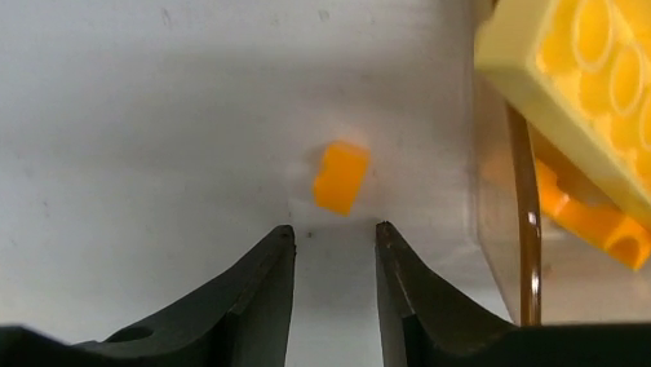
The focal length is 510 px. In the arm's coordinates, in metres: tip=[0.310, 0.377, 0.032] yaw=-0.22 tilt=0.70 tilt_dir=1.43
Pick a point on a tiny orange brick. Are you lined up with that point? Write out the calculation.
Tiny orange brick: at (341, 175)
Where the gripper would land if lowered straight down: (335, 232)
Offset right in the image ≈ 0.002 m
Offset up in the image ≈ 0.018 m
Image right, in the arm's axes = (cos(yaw), sin(yaw)) = (cos(-0.22), sin(-0.22)) = (0.976, -0.218)
Image up, in the arm's axes = (-sin(yaw), cos(yaw)) = (0.218, 0.976)
Move = offset right × image right + offset up × image up = 0.002 × (0.976, -0.218) + 0.018 × (0.218, 0.976) = (0.006, 0.017) m
Goal = tip + move = (0.310, 0.377) + (0.006, 0.017) = (0.316, 0.394) m
Length of the move = √(0.006² + 0.017²) = 0.018 m
Lined up (within 0.02 m)? 0.018 < 0.02, so yes
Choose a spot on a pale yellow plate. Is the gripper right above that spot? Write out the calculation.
Pale yellow plate: at (596, 23)
Where the gripper would land if lowered straight down: (335, 232)
Offset right in the image ≈ 0.049 m
Offset up in the image ≈ 0.053 m
Image right, in the arm's axes = (cos(yaw), sin(yaw)) = (cos(-0.22), sin(-0.22)) = (0.976, -0.218)
Image up, in the arm's axes = (-sin(yaw), cos(yaw)) = (0.218, 0.976)
Move = offset right × image right + offset up × image up = 0.049 × (0.976, -0.218) + 0.053 × (0.218, 0.976) = (0.059, 0.041) m
Goal = tip + move = (0.310, 0.377) + (0.059, 0.041) = (0.369, 0.418) m
Length of the move = √(0.059² + 0.041²) = 0.072 m
Lined up (within 0.02 m)? 0.072 ≥ 0.02, so no
